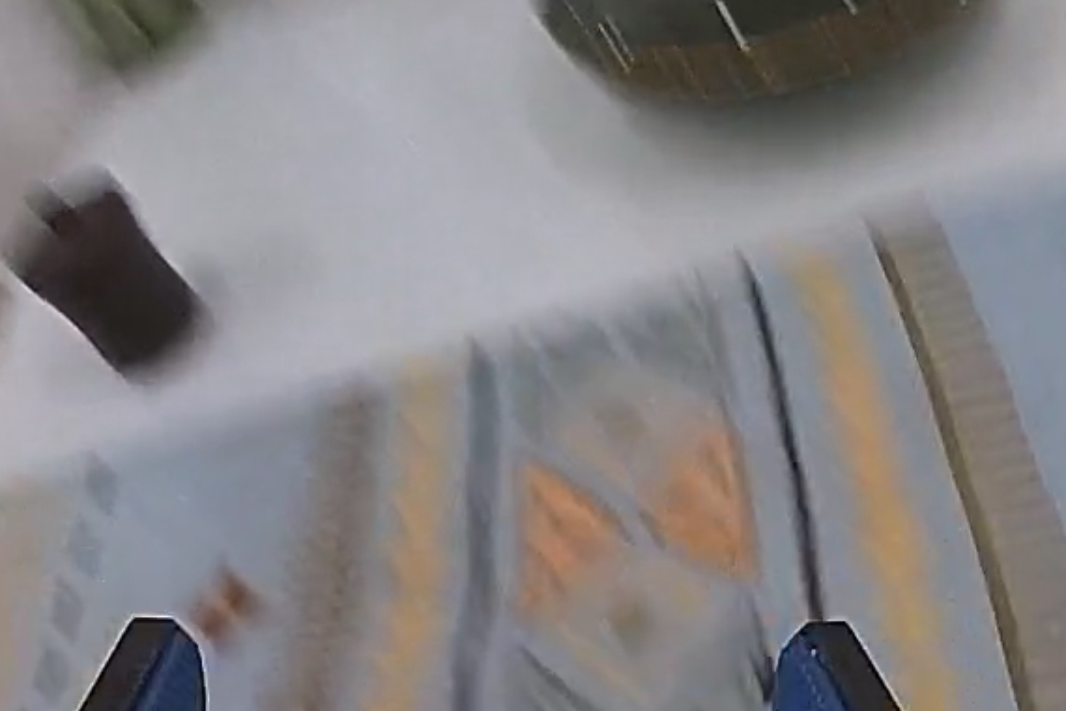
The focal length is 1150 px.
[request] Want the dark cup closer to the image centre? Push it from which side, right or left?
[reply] Left
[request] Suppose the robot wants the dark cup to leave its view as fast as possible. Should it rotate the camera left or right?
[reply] Right
